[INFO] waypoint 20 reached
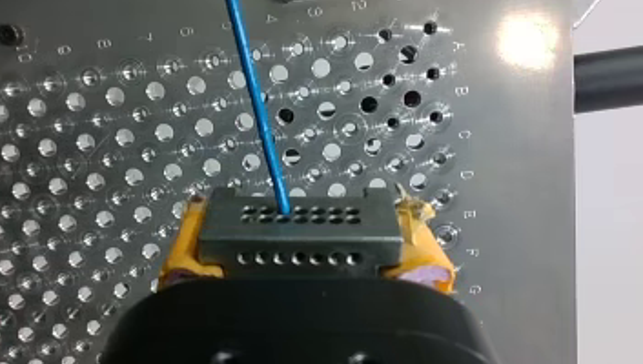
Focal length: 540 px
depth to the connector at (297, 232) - 113 millimeters
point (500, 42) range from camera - 251 millimeters
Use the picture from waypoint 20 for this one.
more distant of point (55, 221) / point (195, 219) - point (55, 221)
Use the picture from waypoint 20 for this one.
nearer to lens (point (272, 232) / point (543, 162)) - point (272, 232)
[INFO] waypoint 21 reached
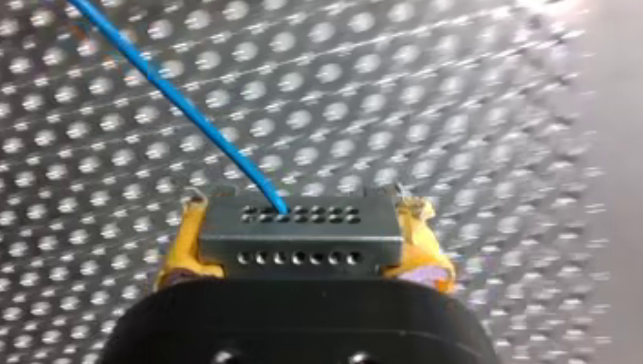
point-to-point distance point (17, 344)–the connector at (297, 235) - 304 millimeters
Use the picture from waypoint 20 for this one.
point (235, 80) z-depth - 259 millimeters
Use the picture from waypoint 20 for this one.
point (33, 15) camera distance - 253 millimeters
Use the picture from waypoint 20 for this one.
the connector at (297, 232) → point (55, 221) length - 212 millimeters
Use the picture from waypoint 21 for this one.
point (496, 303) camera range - 311 millimeters
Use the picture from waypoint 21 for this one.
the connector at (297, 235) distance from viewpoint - 114 millimeters
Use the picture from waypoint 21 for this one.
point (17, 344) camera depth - 336 millimeters
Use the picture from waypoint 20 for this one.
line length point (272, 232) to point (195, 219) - 21 millimeters
